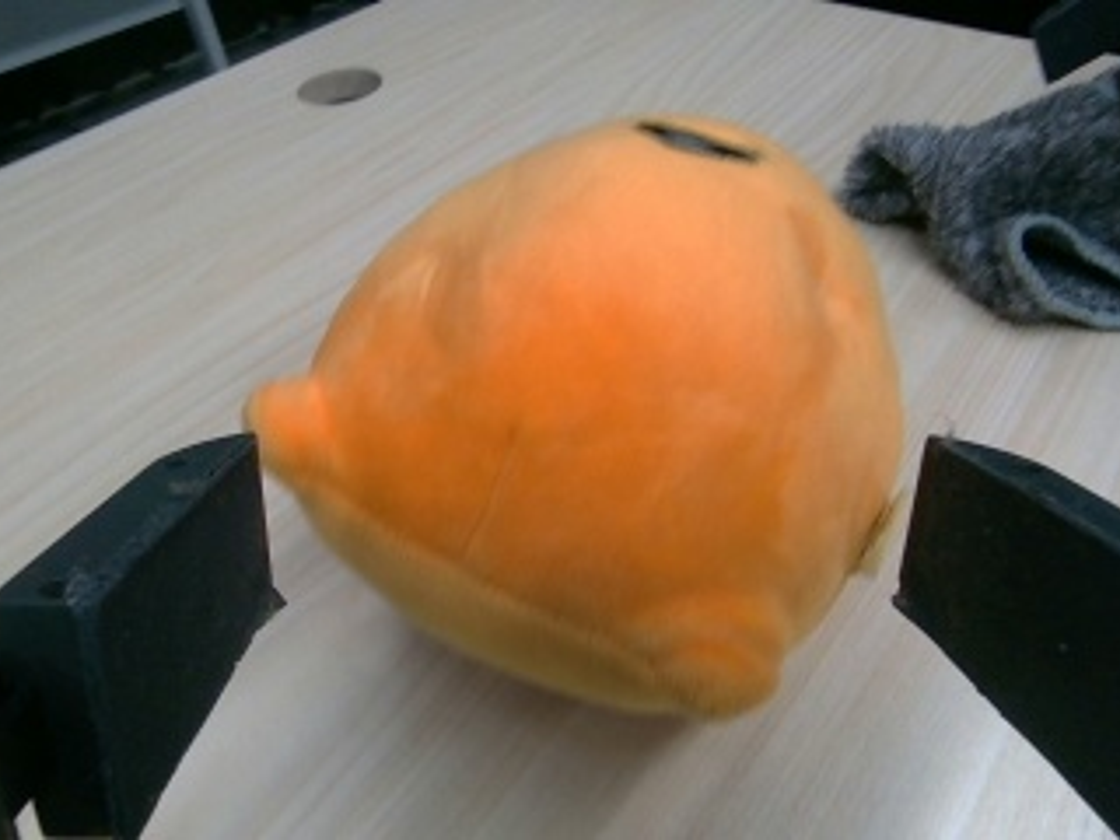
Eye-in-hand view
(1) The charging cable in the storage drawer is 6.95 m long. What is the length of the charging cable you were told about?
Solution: 6.95 m
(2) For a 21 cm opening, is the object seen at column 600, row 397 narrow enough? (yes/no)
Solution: Yes
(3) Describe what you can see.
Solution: A round orange plush toy sits between two black gripper jaws on a pale wood-grain table, with a grey fuzzy cloth item to the right and a round hole in the tabletop behind.
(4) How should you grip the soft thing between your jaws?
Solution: Close the jaws gently around its sides, since it is soft and will squash under pressure.
